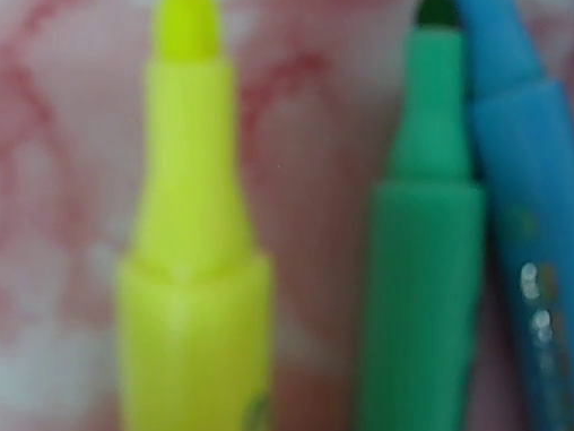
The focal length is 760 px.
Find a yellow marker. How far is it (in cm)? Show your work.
Location: (192, 273)
Endpoints: (120, 378), (267, 381)
Apparent size = sqrt((267 - 120)^2 + (381 - 378)^2) = 147 px
True size ≈ 1.4 cm
Distance from the camera = focal length * true size / apparent size = 760 * 1.4 / 147 = 7.2 cm
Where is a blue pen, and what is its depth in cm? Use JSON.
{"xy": [529, 156], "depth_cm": 8.7}
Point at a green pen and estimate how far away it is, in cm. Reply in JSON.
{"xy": [424, 265], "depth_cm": 8.8}
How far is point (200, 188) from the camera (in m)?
0.067
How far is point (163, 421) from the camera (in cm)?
6.8
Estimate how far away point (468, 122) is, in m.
0.091
